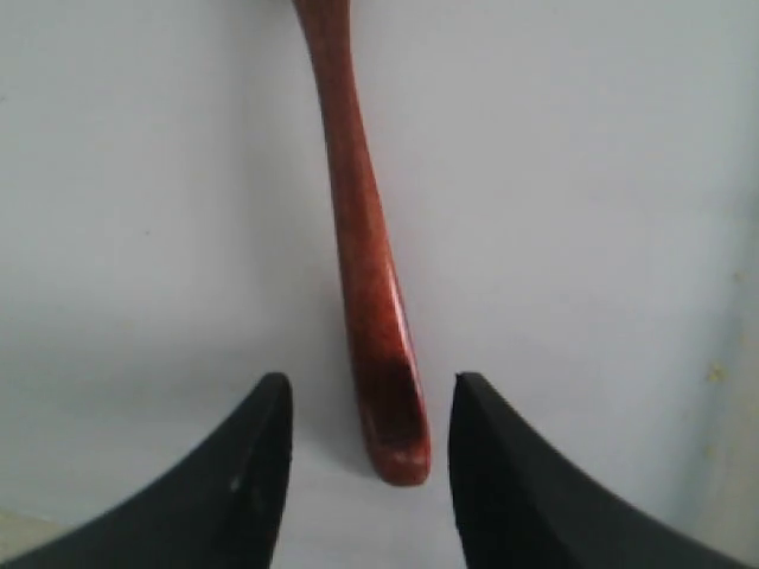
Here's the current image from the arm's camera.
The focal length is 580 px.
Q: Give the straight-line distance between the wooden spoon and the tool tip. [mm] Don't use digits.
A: eleven millimetres
